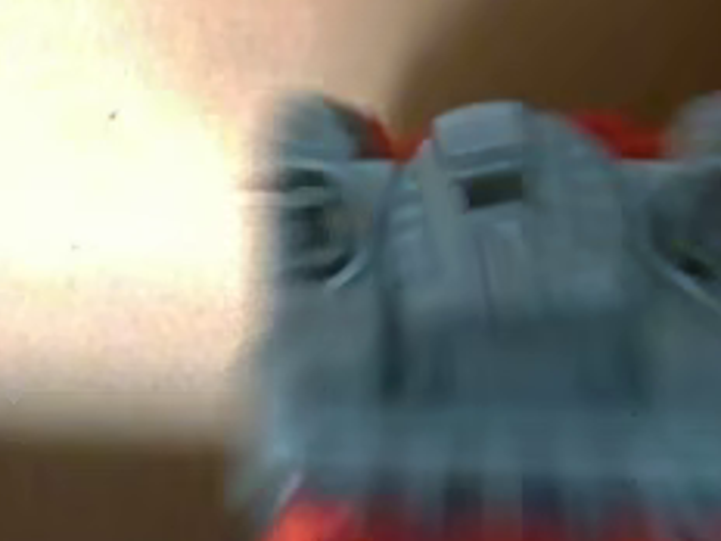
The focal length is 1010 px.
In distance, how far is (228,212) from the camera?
0.181m

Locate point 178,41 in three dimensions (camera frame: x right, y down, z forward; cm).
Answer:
(-3.0, -3.8, 18.1)

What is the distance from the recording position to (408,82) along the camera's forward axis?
174 millimetres

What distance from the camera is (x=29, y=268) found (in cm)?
18.9

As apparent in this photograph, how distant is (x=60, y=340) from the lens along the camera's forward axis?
189 millimetres

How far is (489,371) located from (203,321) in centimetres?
9.0

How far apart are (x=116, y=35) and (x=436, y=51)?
0.180 ft

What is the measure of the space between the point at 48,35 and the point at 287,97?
4.3 centimetres

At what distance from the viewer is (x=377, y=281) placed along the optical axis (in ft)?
0.357

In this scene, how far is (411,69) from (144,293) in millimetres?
61

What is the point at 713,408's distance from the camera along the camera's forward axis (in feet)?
0.322

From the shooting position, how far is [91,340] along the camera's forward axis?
0.616 feet

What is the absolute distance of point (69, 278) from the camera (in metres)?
0.188

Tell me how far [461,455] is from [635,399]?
0.061 ft

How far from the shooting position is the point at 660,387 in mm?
100

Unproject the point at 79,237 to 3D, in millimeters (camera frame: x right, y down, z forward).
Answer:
(-48, -5, 187)

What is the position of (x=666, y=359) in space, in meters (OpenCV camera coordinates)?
(0.032, 0.009, 0.100)

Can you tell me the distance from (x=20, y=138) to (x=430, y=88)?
72mm
